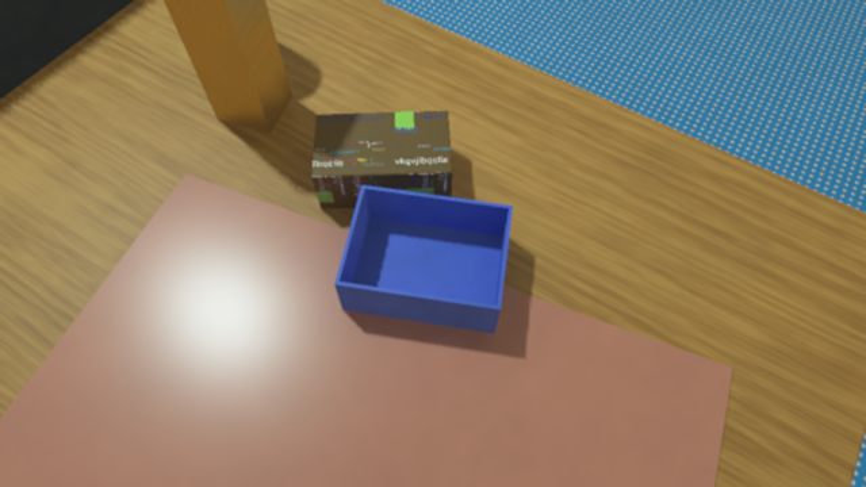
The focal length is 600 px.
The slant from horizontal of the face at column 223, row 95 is 90 deg.
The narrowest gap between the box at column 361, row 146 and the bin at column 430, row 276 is 8 mm.
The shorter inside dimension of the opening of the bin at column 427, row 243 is 76 mm.
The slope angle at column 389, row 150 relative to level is 0 deg.
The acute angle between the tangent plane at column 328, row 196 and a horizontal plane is 90 deg.
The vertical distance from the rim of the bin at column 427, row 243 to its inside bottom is 38 mm.
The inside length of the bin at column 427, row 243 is 104 mm.
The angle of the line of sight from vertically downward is 30 deg.
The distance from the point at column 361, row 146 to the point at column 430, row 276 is 110 mm.
